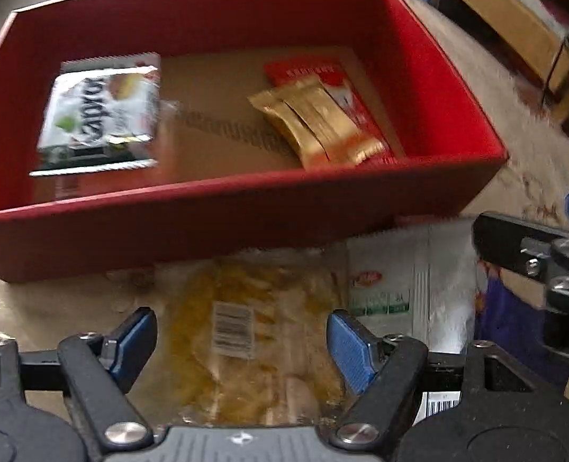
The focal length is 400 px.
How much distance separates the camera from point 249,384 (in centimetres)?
17.5

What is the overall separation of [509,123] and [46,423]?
1.120ft

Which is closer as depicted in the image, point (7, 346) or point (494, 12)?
point (7, 346)

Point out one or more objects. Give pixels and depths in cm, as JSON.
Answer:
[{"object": "white sachet", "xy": [403, 281], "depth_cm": 17.9}, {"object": "red cardboard box", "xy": [216, 223], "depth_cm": 16.2}]

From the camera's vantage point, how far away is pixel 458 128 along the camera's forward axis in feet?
0.650

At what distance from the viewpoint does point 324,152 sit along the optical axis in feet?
0.693

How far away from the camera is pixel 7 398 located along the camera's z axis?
0.195 feet

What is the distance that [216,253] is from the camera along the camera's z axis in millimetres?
191

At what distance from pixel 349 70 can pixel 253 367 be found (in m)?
0.217

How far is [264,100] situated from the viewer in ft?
0.769

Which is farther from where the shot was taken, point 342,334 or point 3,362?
point 342,334

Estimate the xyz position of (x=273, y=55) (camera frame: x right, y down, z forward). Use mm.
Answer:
(-6, -130, 272)

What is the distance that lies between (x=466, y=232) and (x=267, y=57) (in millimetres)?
188

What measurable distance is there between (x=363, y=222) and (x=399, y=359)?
0.369 feet

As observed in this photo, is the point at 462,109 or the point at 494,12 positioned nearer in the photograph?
the point at 462,109

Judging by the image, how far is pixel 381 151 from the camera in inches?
8.66

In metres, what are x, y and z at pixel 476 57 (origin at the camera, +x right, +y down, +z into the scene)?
(0.184, -0.159, 0.313)

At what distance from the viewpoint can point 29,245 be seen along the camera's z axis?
143 millimetres
